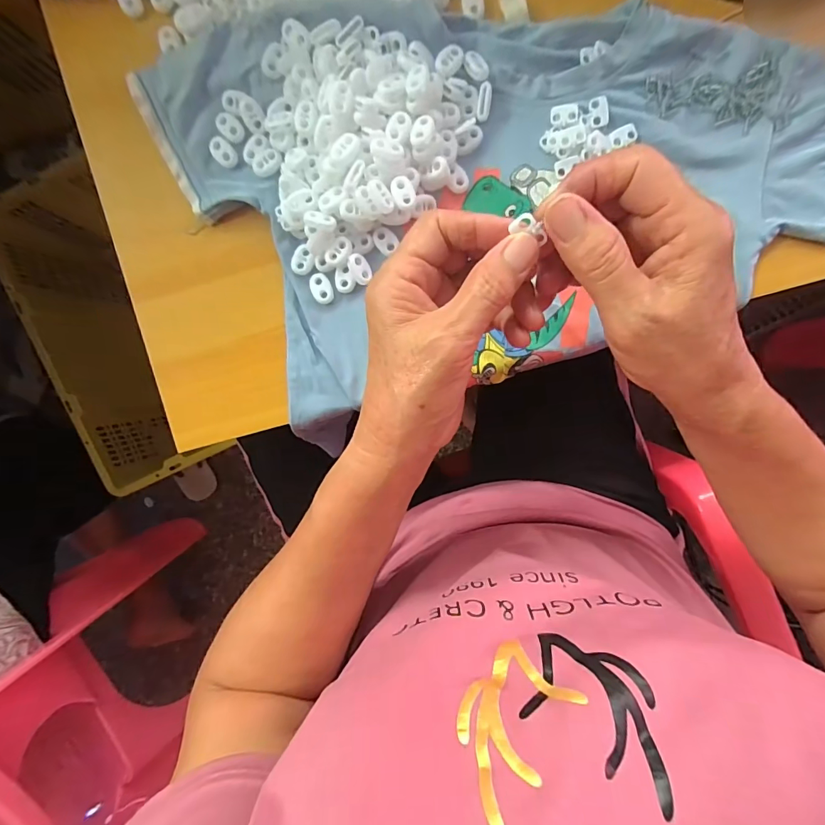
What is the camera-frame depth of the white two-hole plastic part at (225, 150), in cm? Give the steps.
Edges: (211, 139), (236, 165)
Physical size parallel to the image plane ≈ 2.6 cm
Size in pixels = √((236 − 211)² + (165 − 139)²) = 36 px
Focal length ≈ 420 px
Distance from the camera = focal length × physical size ÷ size in pixels = 420 × 2.6 ÷ 36 = 30.3 cm
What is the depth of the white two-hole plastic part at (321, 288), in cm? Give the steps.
Edges: (314, 273), (328, 304)
Physical size parallel to the image plane ≈ 2.5 cm
Size in pixels = √((328 − 314)² + (304 − 273)²) = 34 px
Distance from the camera = focal length × physical size ÷ size in pixels = 420 × 2.5 ÷ 34 = 30.9 cm
